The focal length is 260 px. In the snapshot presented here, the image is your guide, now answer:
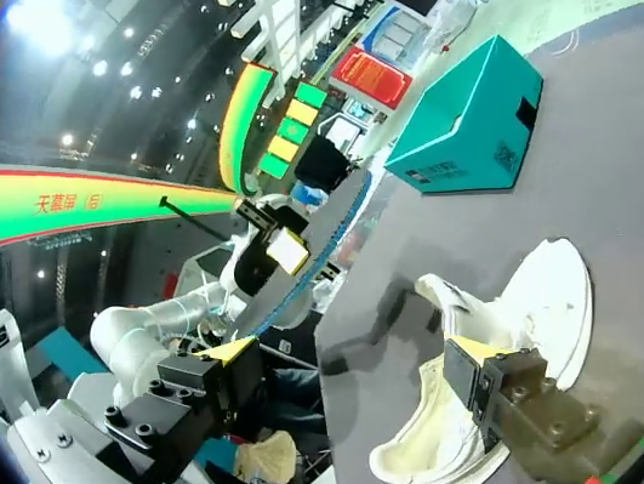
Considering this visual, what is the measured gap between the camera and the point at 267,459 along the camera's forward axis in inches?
59.03

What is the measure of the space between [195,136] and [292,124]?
9.750 ft

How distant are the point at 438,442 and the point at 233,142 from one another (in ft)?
25.931

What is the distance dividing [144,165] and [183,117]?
1775 mm

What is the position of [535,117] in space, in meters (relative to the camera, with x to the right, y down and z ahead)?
(0.382, -0.238, 0.308)

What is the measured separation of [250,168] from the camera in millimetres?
7560

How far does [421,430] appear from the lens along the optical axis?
0.185 metres

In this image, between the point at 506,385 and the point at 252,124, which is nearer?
the point at 506,385

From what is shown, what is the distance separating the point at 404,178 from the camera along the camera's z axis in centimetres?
64.3

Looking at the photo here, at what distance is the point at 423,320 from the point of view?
0.406 metres

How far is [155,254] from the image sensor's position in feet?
23.188

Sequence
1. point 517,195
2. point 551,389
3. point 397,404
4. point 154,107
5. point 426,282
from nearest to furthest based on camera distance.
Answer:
point 551,389 < point 426,282 < point 517,195 < point 397,404 < point 154,107

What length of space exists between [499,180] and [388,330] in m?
0.361

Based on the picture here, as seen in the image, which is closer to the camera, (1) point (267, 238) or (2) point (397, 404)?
(1) point (267, 238)

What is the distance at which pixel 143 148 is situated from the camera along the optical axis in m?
5.639

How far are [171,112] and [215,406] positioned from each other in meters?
7.978

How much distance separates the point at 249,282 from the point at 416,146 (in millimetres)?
609

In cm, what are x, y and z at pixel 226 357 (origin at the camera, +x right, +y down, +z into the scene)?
(-3.6, 4.2, 8.4)

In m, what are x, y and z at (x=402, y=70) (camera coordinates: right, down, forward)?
(2.062, -4.793, 5.756)

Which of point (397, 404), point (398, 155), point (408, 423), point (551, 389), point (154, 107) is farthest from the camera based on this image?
point (154, 107)

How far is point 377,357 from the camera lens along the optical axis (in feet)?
1.574

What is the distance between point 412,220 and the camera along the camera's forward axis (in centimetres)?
66.2
